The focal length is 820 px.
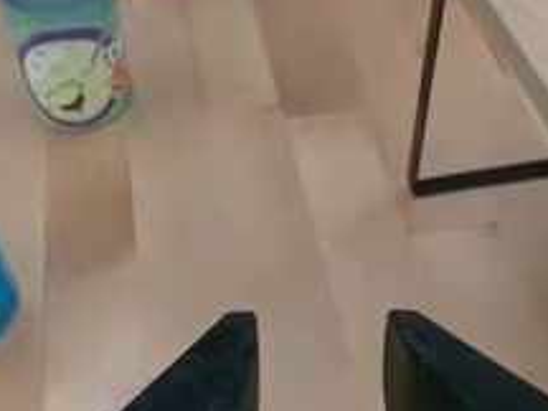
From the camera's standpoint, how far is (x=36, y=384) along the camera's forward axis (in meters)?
0.377

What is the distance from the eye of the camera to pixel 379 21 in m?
0.565

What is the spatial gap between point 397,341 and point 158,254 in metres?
0.338

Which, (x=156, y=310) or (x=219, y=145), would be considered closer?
(x=156, y=310)

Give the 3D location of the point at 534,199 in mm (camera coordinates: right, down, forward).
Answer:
(142, -4, 455)

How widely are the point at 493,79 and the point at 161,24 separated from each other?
0.739ft

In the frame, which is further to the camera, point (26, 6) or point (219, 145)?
point (219, 145)

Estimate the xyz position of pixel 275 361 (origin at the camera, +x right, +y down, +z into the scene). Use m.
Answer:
(0.000, 0.073, 0.387)

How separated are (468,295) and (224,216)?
133 millimetres

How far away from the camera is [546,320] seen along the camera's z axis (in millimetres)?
403

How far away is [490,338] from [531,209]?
9.0 cm

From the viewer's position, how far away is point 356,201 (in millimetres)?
453

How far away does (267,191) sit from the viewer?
1.506 ft

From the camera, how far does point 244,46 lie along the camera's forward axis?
546 millimetres

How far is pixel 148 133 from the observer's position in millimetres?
491

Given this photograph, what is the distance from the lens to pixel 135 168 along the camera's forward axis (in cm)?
47.1

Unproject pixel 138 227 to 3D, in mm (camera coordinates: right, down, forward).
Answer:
(-74, 12, 442)

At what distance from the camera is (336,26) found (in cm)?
56.1

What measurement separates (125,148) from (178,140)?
32 mm

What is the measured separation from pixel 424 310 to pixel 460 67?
192mm
